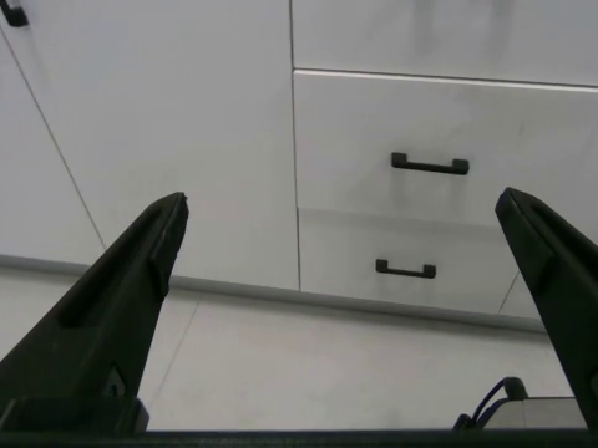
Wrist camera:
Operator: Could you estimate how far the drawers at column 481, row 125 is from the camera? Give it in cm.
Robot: 49.3
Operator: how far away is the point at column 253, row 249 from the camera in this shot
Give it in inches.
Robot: 27.7
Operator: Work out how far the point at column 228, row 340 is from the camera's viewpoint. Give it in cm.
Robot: 79.3
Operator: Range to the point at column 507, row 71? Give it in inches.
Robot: 17.9
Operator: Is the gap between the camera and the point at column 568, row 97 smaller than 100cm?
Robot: Yes.
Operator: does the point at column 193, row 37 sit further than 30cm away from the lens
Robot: Yes.
